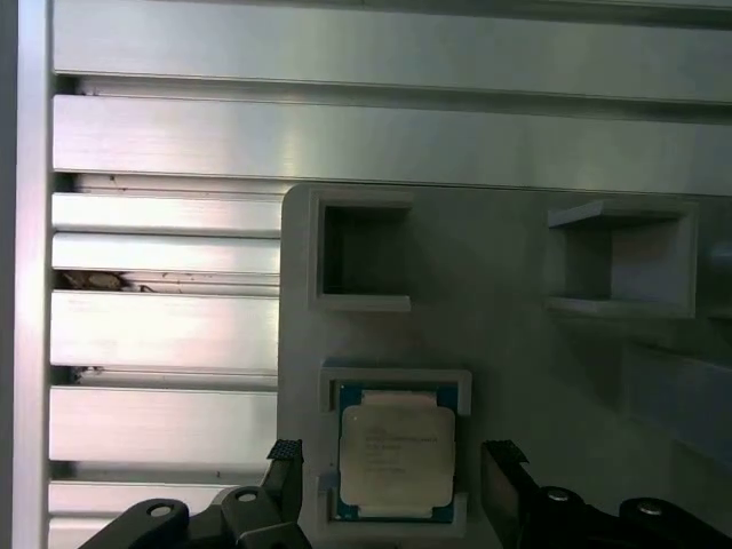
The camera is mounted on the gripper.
(1) How wide does the hand have to open to take the grey moulded plastic fixture tray @ (623,252)? No need to be exact.
Solution: Roughly 5 cm
(2) Depth estimate for the grey moulded plastic fixture tray @ (623,252), please. No need to be exact.
Solution: Roughly 17 cm
